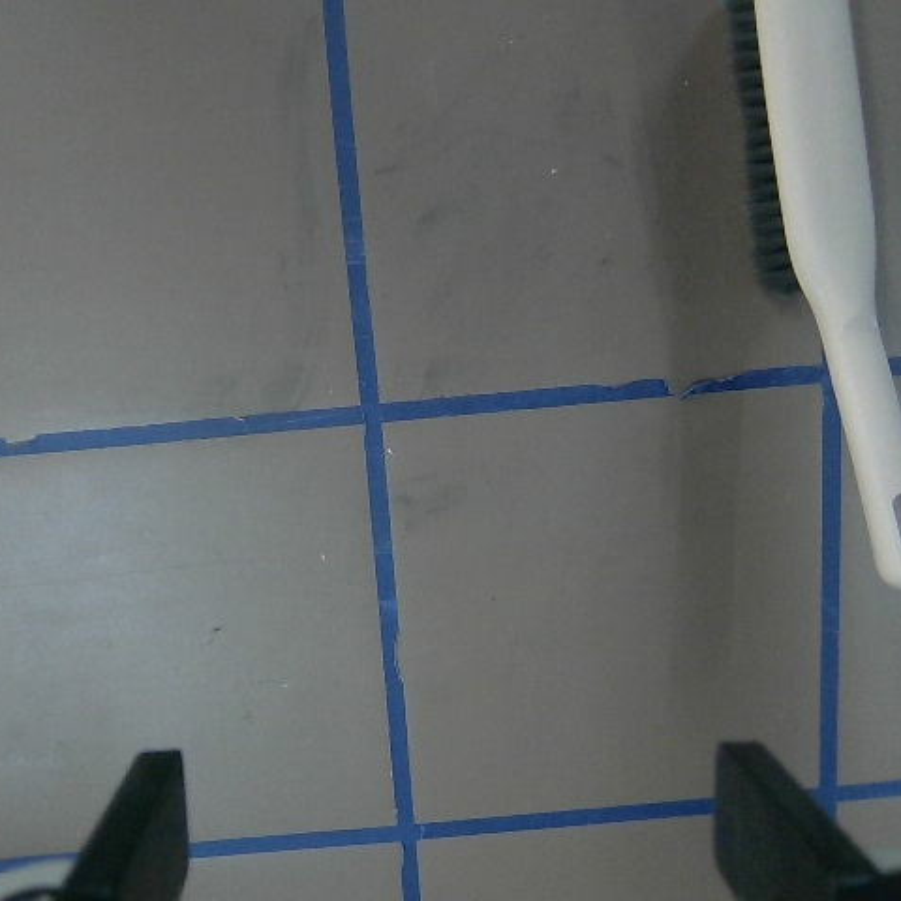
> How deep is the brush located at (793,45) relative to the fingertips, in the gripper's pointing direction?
Approx. 0.235 meters
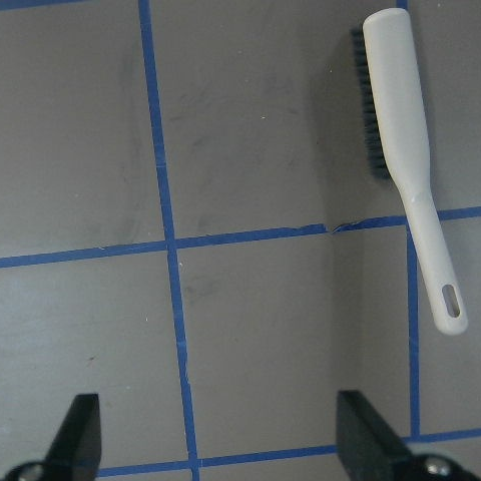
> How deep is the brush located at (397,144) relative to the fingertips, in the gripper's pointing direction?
Approx. 0.244 meters
